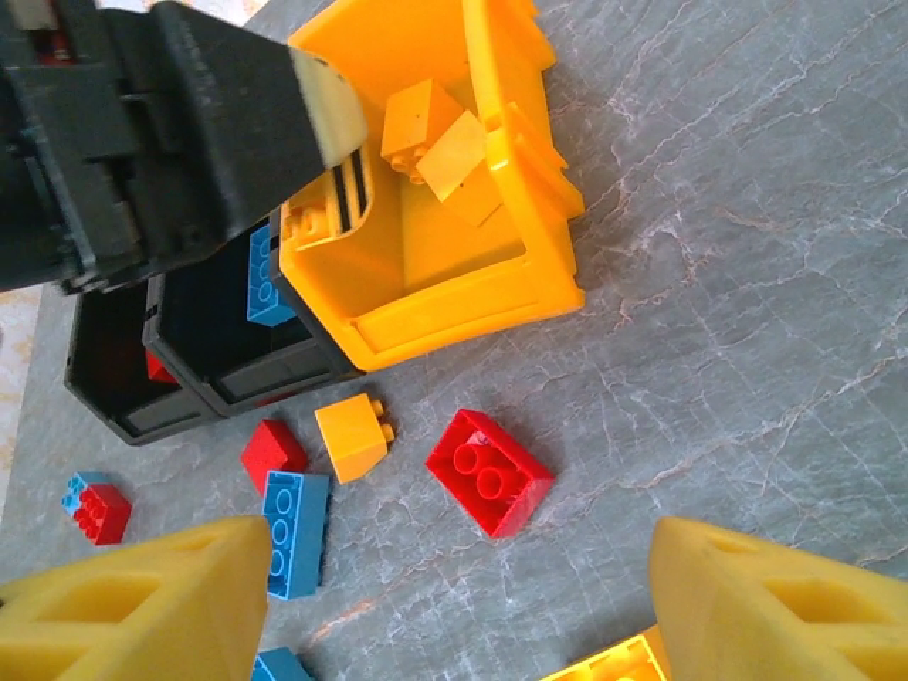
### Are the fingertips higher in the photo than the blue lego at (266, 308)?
no

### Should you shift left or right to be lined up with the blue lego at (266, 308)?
left

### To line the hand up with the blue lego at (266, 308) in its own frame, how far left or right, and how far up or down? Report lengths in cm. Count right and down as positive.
-12.6, 6.9

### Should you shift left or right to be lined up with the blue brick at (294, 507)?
left

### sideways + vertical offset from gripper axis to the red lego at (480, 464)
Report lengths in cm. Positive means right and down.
0.8, 7.9

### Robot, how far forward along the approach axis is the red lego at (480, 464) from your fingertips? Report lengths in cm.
11.9

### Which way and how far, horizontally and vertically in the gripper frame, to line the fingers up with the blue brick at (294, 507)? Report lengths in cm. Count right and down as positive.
-9.0, 14.3

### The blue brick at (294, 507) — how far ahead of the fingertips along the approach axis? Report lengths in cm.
16.1

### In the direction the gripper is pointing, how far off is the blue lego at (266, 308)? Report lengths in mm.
262

